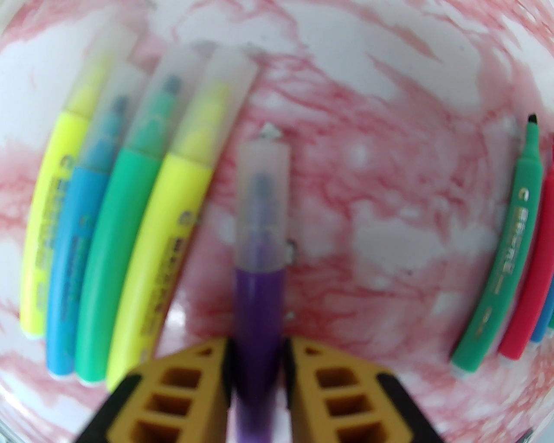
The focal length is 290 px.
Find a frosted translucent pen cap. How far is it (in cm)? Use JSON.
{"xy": [230, 74], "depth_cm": 8.3}
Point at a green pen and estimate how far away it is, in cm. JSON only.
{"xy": [170, 90], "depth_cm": 8.2}
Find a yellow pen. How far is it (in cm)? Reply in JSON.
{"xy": [189, 163], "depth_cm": 7.8}
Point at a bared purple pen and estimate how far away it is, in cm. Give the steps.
Pixel: (264, 159)
Opposite edges: (235, 283), (284, 285)
Apparent size = √((284 − 235)² + (285 − 283)²) = 49 px
Real size ≈ 1.4 cm
Depth = focal length × real size / apparent size = 290 × 1.4 / 49 = 8.3 cm
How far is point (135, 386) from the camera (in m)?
0.056
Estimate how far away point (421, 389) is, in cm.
9.4
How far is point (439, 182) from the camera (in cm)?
8.8
